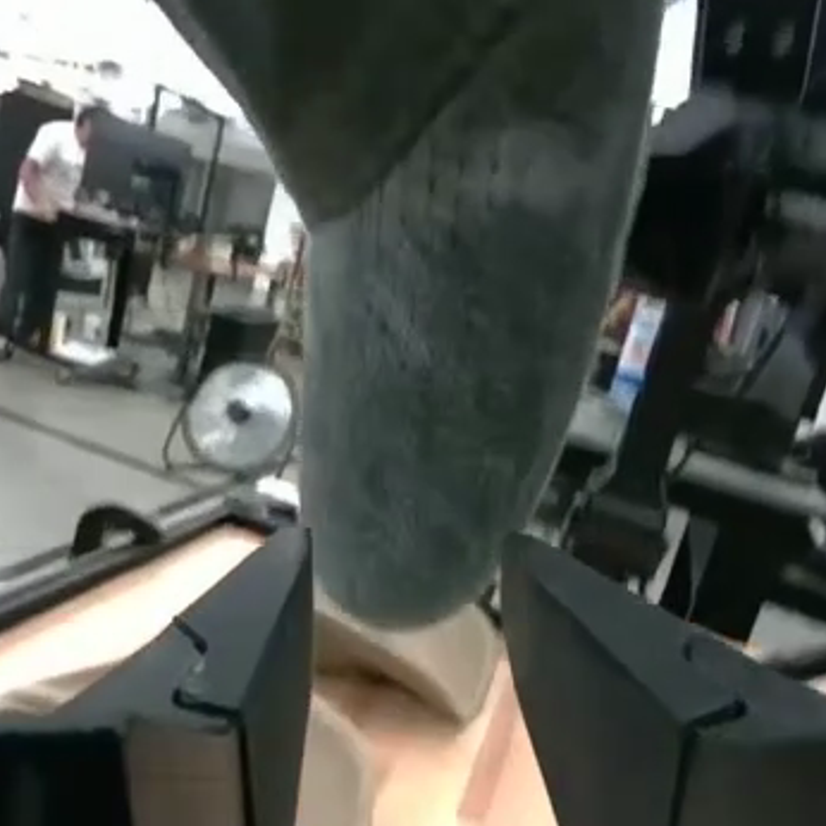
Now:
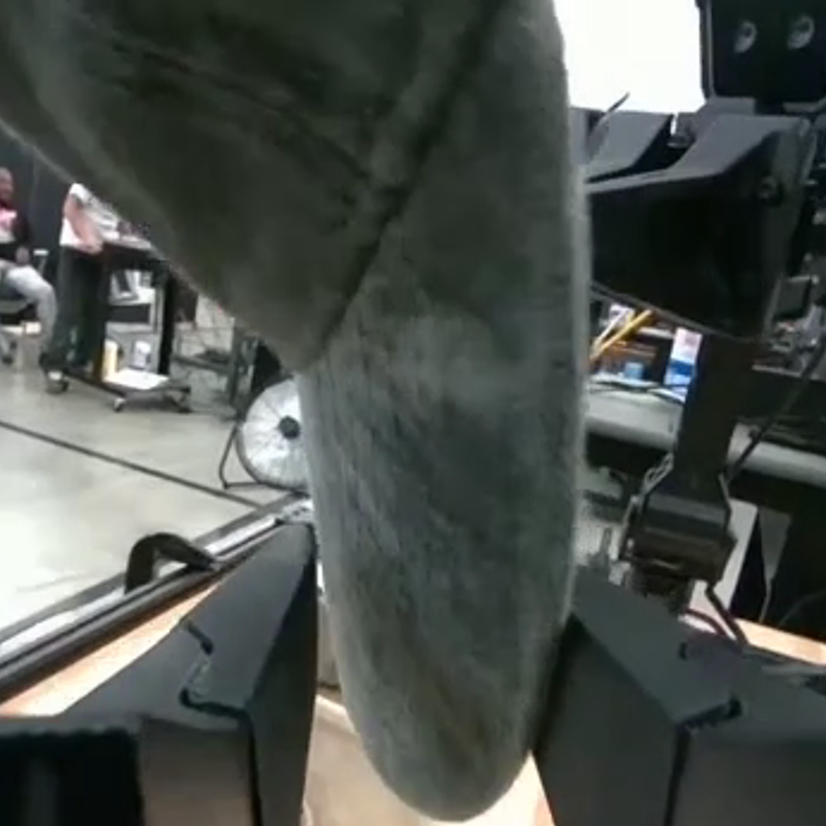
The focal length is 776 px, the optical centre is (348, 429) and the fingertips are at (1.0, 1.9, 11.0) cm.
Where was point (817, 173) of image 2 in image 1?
[773, 162]
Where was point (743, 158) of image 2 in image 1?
[712, 139]
